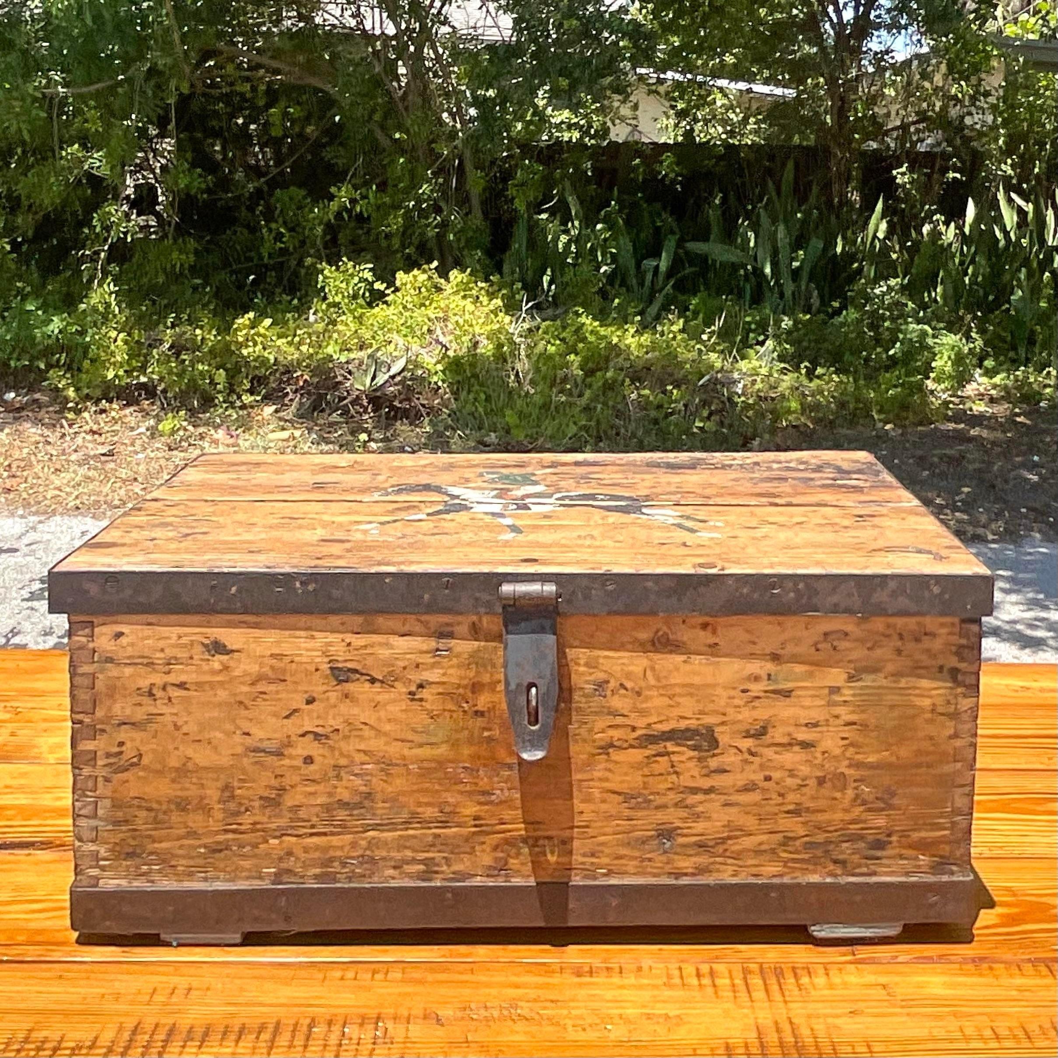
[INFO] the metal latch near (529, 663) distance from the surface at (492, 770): 0.10 m
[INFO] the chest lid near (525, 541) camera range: 1.59 m
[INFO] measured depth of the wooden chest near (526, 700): 1.50 m
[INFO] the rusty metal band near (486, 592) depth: 1.49 m
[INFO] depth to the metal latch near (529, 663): 1.49 m
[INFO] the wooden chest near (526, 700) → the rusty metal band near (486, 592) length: 0.09 m
